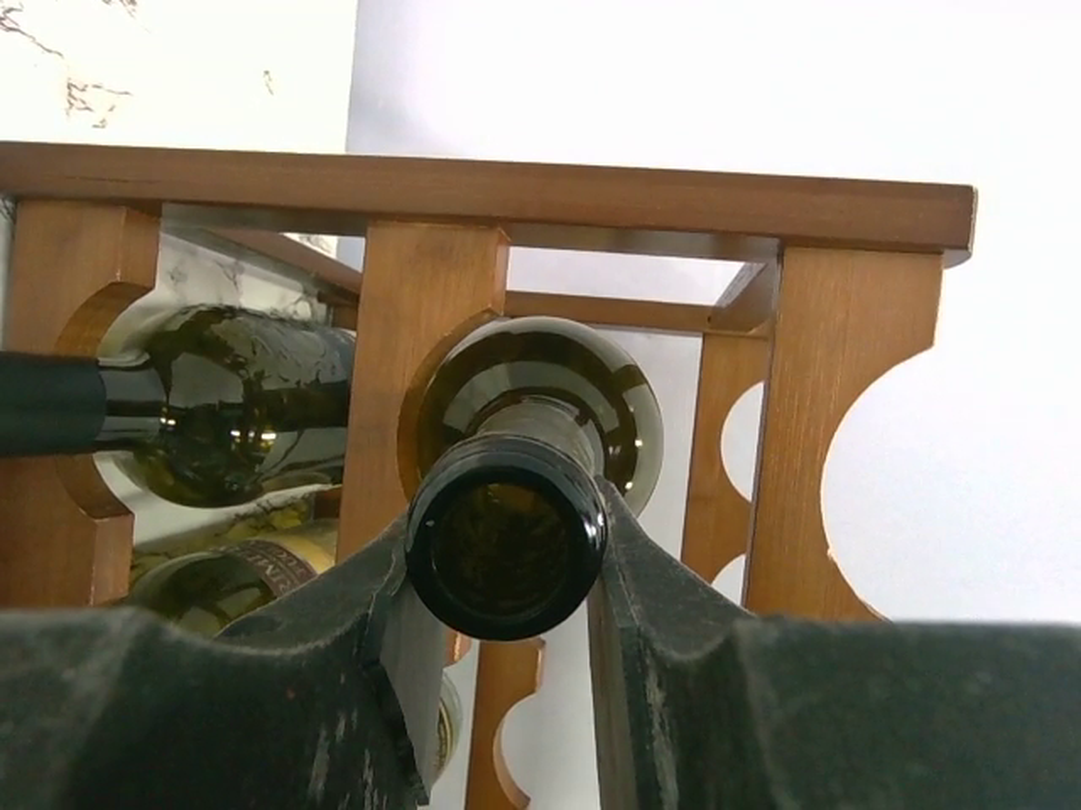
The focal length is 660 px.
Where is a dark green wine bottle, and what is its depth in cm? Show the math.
Position in the image: (227, 412)
Opposite edges: (177, 314), (177, 502)
Size in pixels = 502 - 314 = 188 px
Real size ≈ 6.3 cm
Distance from the camera = focal length · real size / size in pixels = 660 · 6.3 / 188 = 22.1 cm
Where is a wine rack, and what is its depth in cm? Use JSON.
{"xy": [831, 302], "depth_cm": 16.3}
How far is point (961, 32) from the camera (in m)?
0.395
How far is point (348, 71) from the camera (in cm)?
39.3
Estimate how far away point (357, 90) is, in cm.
43.8
